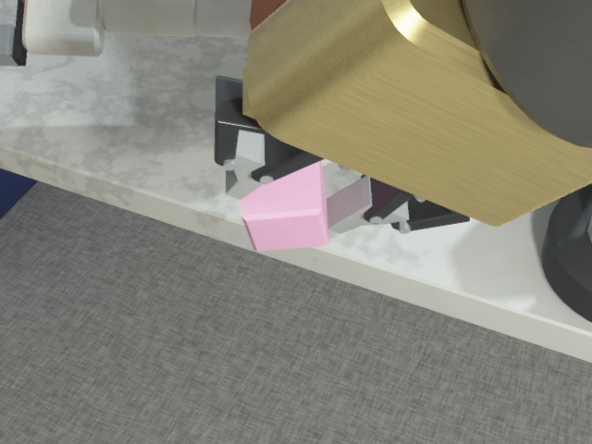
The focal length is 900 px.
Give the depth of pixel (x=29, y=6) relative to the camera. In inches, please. I'd estimate 26.0 inches.
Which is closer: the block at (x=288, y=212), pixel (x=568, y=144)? Looks like pixel (x=568, y=144).
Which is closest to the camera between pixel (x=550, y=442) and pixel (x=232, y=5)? Pretty sure it's pixel (x=232, y=5).
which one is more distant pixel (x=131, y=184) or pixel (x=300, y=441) That's pixel (x=300, y=441).
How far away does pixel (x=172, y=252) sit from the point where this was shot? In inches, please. Estimated at 75.7 inches.
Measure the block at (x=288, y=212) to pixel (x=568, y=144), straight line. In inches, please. 3.9 inches
